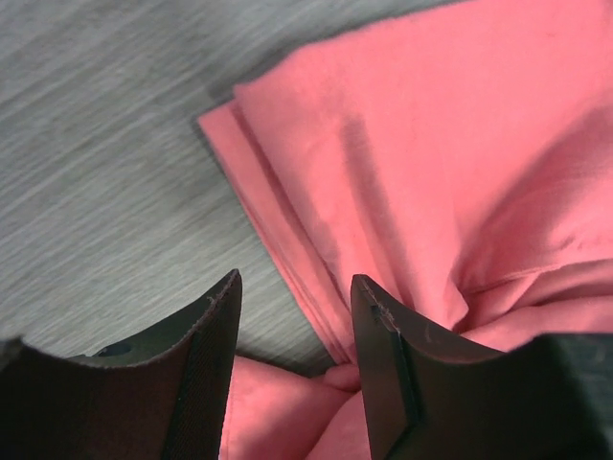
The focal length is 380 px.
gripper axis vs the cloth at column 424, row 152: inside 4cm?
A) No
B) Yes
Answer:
A
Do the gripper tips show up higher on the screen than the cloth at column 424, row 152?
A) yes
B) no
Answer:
B
